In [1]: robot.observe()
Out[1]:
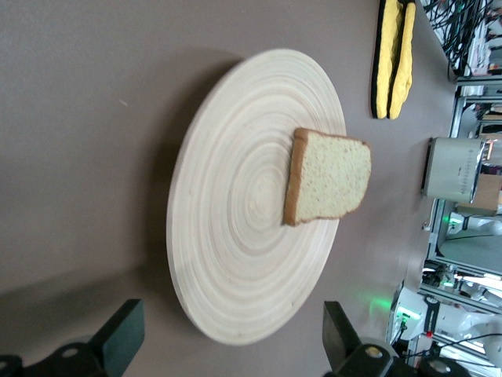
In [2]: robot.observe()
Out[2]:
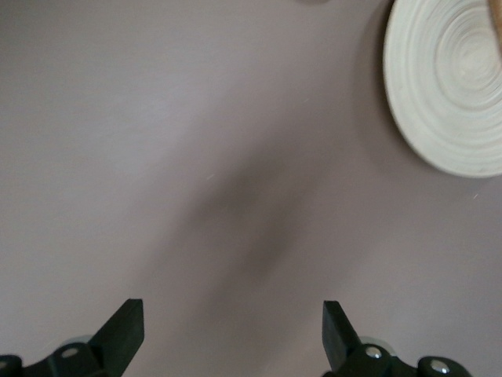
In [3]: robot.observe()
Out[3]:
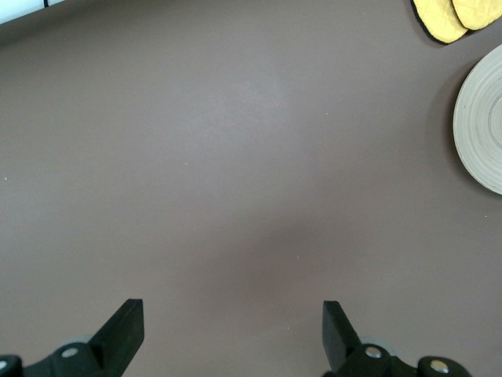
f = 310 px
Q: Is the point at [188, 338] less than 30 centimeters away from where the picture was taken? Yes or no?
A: No
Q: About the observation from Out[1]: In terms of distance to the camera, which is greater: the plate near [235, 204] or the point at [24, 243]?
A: The plate near [235, 204]
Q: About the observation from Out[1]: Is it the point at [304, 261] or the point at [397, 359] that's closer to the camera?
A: The point at [397, 359]
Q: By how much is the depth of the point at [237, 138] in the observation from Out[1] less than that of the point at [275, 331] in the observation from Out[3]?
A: 34.0 centimeters
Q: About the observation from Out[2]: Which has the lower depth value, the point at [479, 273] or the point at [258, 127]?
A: The point at [258, 127]
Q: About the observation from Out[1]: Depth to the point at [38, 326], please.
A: 18.4 centimeters
